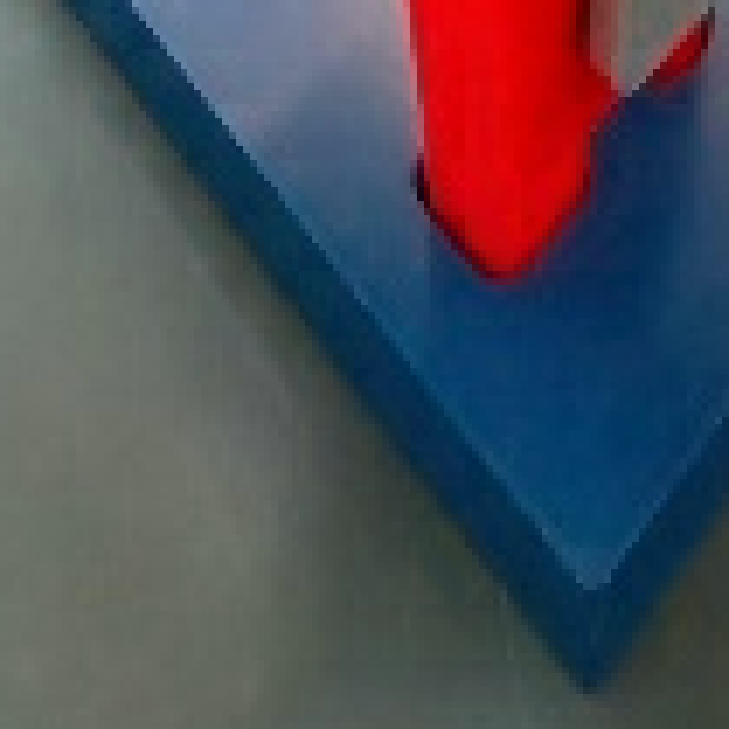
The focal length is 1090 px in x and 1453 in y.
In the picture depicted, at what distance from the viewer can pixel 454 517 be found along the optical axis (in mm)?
203

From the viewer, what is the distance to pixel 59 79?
25.7cm

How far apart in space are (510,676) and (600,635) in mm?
34

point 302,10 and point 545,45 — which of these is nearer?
point 545,45

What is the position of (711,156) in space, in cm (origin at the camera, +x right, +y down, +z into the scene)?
(5.6, -2.5, 17.1)

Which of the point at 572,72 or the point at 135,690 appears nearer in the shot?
the point at 572,72

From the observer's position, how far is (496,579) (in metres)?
0.20

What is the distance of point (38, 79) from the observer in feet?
0.85

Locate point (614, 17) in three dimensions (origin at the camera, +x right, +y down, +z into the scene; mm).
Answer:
(29, -31, 124)

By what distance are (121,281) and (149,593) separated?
0.169 ft

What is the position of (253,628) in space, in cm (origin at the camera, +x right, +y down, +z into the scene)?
(-2.0, 3.6, 21.0)

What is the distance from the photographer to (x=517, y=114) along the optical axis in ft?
0.45

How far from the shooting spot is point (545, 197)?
15.9cm

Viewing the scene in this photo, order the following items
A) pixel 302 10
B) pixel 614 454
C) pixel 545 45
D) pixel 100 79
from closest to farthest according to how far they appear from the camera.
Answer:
pixel 545 45
pixel 614 454
pixel 302 10
pixel 100 79

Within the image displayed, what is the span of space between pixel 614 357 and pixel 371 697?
69 millimetres

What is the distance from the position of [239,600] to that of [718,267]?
3.96 inches

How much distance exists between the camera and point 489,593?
20.4 centimetres

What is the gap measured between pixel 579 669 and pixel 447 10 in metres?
0.09

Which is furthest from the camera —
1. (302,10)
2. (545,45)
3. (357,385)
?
(357,385)

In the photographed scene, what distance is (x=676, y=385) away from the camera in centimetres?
16.1

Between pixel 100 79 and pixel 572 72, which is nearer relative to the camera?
pixel 572 72

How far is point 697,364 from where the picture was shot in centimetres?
16.1
